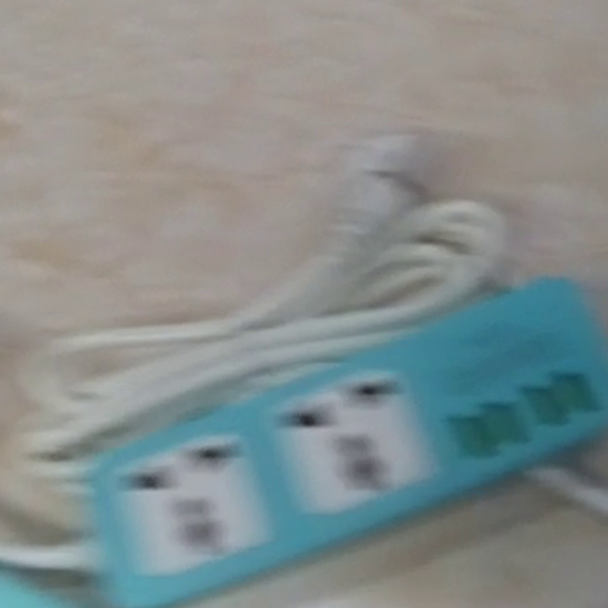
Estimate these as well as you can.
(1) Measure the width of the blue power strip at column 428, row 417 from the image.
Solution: Around 4.8 centimeters across.
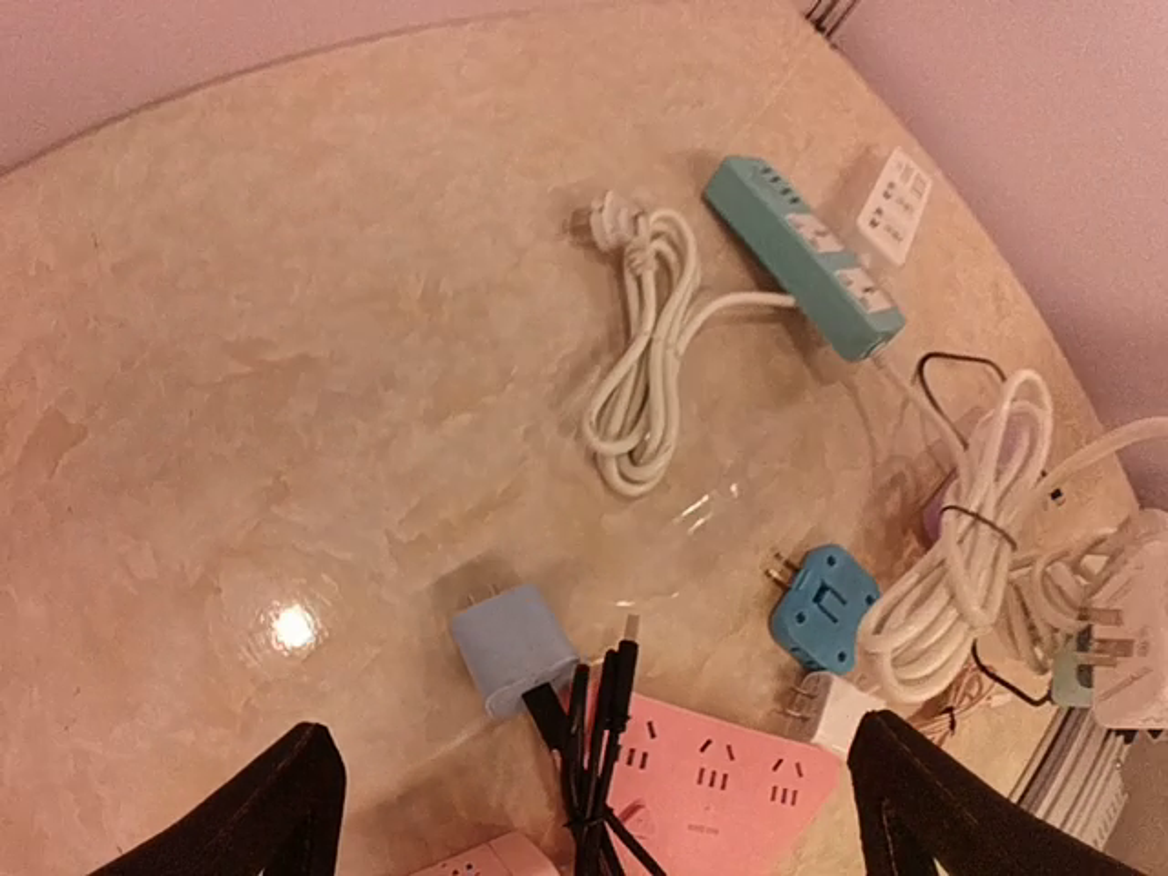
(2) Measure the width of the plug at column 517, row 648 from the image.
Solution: Around 4.1 centimeters across.
